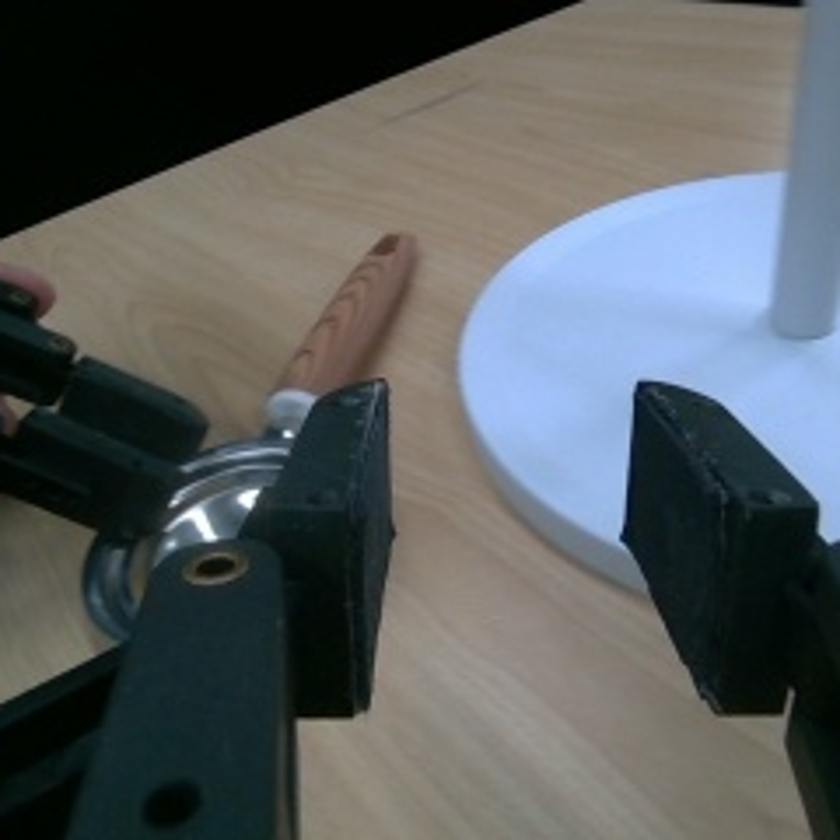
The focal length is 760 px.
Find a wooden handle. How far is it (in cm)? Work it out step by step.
Position in the image: (341, 341)
Endpoints: (331, 304), (381, 337)
Size in pixels = sqrt((381 - 331)**2 + (337 - 304)**2) = 60 px
True size ~ 2.0 cm
Distance from the camera = focal length * true size / size in pixels = 760 * 2.0 / 60 = 25.3 cm
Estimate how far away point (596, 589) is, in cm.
18.0
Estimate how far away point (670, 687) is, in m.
0.16
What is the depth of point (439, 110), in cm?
46.3
